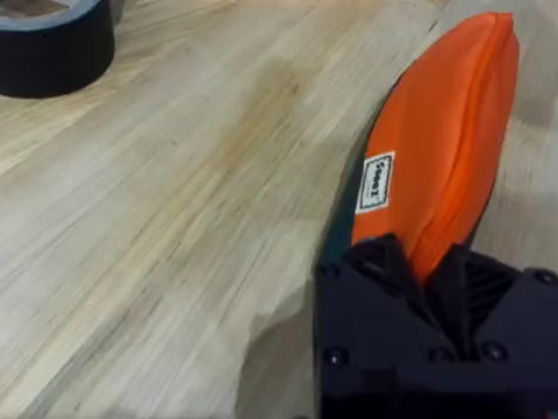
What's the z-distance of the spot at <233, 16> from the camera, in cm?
Approximately 33 cm
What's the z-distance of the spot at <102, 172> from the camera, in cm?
Approximately 24 cm
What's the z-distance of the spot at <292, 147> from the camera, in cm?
Approximately 28 cm
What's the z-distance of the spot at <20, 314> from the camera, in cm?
Approximately 20 cm
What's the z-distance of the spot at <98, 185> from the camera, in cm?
Approximately 24 cm
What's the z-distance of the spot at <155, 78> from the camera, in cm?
Approximately 28 cm
